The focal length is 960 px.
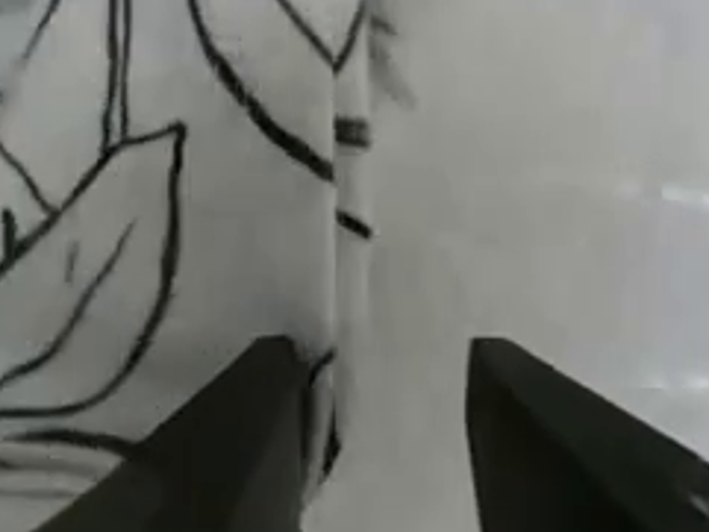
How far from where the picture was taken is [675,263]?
15.5cm

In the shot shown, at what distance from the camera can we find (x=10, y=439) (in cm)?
11.2

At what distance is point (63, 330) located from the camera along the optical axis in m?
0.114

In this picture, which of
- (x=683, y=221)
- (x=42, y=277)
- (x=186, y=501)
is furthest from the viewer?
(x=683, y=221)

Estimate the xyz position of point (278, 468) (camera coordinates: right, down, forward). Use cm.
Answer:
(-0.7, 1.8, 8.7)

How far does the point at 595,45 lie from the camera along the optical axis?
0.481 ft

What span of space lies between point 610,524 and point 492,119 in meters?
0.081

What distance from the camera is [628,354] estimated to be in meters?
0.152

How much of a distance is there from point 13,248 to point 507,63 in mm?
76

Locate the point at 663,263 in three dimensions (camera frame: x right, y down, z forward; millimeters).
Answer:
(49, -1, 154)

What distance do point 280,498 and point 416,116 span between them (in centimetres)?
6.5

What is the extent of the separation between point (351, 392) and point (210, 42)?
0.172 ft

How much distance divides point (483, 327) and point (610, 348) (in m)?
0.022

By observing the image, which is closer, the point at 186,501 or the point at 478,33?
the point at 186,501

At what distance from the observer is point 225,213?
12.0 cm

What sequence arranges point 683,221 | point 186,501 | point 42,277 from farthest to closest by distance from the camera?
point 683,221, point 42,277, point 186,501

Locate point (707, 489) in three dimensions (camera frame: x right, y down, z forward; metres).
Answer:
(0.026, 0.016, 0.072)

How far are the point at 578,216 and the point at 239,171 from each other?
0.056 meters

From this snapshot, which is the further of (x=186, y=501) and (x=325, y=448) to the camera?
(x=325, y=448)

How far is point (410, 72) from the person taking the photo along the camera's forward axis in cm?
13.6

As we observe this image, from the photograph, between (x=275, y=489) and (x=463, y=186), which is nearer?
(x=275, y=489)

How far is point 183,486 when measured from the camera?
0.070m

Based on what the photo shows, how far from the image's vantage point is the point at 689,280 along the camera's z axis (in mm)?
157
